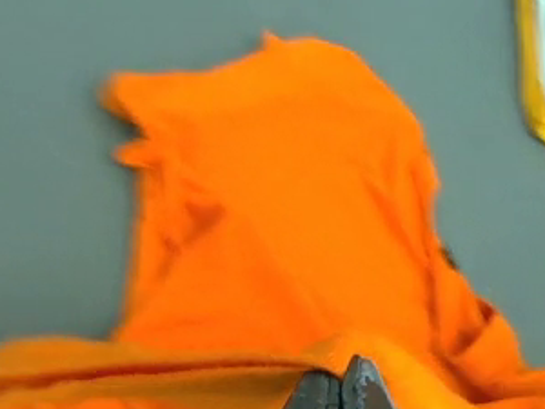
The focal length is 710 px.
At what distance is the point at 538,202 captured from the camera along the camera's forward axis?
642mm

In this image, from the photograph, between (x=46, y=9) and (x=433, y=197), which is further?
(x=433, y=197)

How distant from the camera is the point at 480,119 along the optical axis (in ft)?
2.113

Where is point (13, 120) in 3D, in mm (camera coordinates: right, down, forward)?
(-148, -47, 430)

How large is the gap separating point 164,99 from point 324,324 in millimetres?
178

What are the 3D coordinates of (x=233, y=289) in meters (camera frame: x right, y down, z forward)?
(-0.024, 0.054, 0.446)

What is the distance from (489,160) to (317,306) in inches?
10.19

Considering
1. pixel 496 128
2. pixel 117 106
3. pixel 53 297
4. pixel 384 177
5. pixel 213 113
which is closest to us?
pixel 53 297

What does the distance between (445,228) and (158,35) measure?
26.2 cm

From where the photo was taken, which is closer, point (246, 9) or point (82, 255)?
point (82, 255)

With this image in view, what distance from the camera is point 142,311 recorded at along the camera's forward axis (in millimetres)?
414

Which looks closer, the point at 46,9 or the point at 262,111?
the point at 46,9

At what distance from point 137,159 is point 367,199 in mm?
174

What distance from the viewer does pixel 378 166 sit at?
1.810 feet

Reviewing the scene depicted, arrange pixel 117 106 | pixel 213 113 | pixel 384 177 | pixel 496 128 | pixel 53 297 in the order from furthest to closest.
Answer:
pixel 496 128
pixel 384 177
pixel 213 113
pixel 117 106
pixel 53 297

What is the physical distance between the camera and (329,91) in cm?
55.3

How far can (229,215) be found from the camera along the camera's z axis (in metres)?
0.461

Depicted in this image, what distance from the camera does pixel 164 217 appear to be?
445mm

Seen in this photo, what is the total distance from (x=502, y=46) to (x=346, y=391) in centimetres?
65.5

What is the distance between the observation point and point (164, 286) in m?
0.427

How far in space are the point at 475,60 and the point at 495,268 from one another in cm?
21.1

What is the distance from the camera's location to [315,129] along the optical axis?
532 millimetres

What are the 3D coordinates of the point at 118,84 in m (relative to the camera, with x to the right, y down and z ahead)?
(-0.094, -0.073, 0.463)
